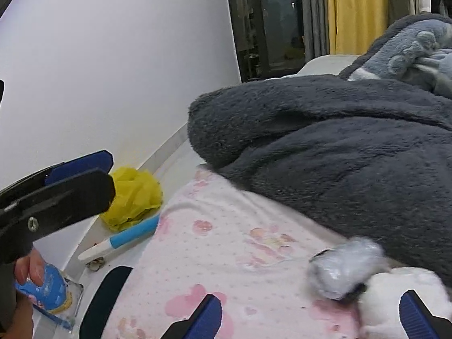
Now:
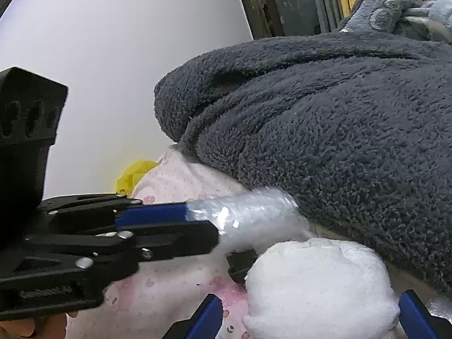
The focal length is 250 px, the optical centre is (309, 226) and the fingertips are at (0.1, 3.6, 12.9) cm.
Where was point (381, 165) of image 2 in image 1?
[449, 224]
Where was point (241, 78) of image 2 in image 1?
[301, 118]
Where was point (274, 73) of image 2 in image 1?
[336, 122]
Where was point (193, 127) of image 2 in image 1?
[254, 159]
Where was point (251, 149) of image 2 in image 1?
[337, 195]
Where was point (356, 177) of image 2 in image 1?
[434, 230]
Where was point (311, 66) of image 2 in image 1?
[370, 123]
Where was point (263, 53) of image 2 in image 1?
[317, 96]
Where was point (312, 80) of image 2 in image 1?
[381, 143]
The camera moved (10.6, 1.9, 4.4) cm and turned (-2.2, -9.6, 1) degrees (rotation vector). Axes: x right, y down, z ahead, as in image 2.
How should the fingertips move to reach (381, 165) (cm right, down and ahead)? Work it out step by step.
Match in image 1: (449, 224)
Lens distortion: too large to triangulate
Depth: about 11.2 cm
Right of the camera: about 3.4 cm
Down from the camera: about -2.9 cm
From the fingertips = (right, down, depth) - fingertips = (3.4, -2.9, 11.2) - (0.1, 3.6, 12.9) = (3.3, -6.5, -1.7) cm
Between the fingers? no
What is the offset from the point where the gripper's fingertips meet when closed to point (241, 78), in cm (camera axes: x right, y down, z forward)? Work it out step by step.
Match in image 1: (301, 118)
Lens distortion: too large to triangulate
Depth: about 22.1 cm
Right of the camera: about -7.1 cm
Down from the camera: about -15.5 cm
From the fingertips = (right, down, depth) - fingertips = (-7.1, -15.5, 22.1) - (0.1, 3.6, 12.9) = (-7.2, -19.1, 9.2) cm
Between the fingers? no
